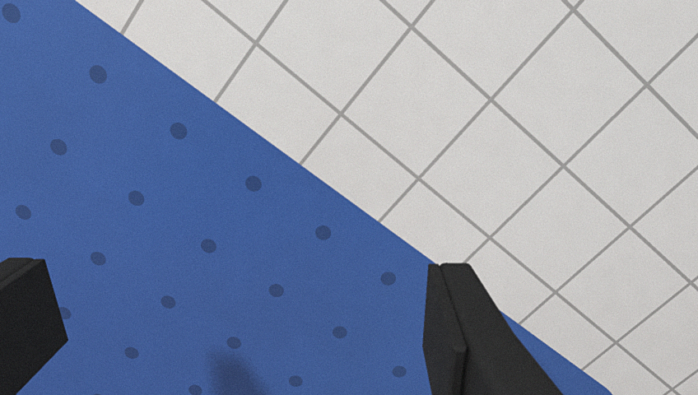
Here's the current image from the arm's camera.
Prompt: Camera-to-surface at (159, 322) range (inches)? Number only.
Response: 6

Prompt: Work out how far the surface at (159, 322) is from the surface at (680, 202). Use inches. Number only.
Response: 7

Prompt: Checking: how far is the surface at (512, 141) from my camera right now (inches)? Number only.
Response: 5

